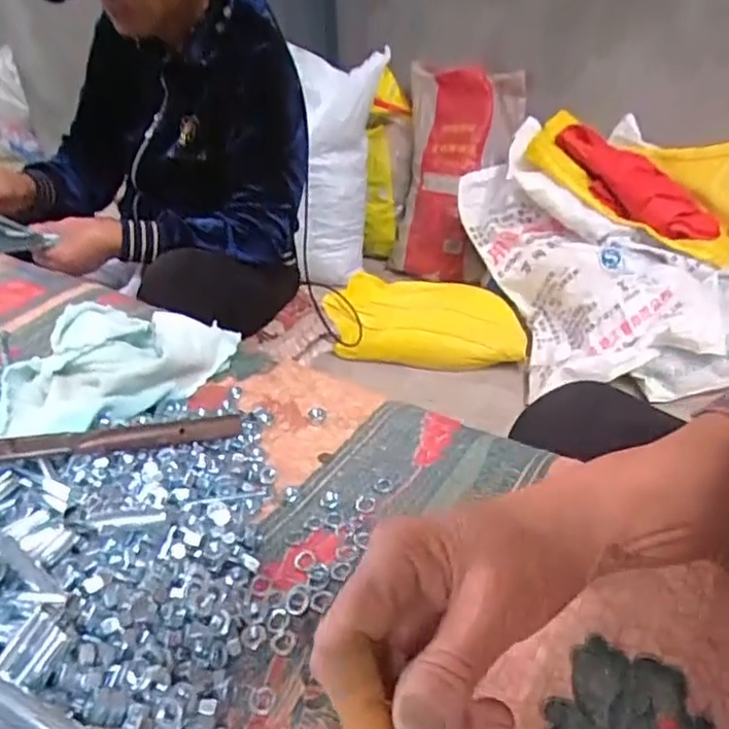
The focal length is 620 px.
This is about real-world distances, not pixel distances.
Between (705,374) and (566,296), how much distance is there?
1.168 feet

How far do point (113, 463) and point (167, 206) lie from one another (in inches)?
27.61

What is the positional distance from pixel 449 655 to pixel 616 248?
5.027 ft

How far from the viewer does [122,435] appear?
0.408 metres

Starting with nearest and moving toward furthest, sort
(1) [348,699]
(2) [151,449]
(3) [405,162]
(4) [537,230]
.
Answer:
(1) [348,699] < (2) [151,449] < (4) [537,230] < (3) [405,162]

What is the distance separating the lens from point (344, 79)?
169.2 centimetres

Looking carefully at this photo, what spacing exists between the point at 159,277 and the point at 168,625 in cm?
62.3

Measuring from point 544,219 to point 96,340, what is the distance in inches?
54.17

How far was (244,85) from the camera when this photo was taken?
891 millimetres

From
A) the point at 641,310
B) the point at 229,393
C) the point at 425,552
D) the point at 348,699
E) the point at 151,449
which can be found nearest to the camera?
the point at 348,699

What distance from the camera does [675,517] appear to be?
10.87 inches

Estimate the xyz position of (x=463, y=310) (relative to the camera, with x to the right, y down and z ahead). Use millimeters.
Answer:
(246, -134, 1535)

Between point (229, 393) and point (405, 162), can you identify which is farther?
point (405, 162)

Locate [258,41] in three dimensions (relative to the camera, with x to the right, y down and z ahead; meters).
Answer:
(-0.147, -0.449, 0.864)

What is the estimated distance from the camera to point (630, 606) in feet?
1.051

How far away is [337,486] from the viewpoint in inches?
16.54

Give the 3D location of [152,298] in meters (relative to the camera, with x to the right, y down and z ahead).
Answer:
(-0.297, -0.093, 0.870)

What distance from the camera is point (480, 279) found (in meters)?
1.988

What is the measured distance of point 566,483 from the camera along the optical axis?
0.259 m

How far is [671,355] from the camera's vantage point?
1402 mm

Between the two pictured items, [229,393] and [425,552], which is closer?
[425,552]

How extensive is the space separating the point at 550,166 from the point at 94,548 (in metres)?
1.404
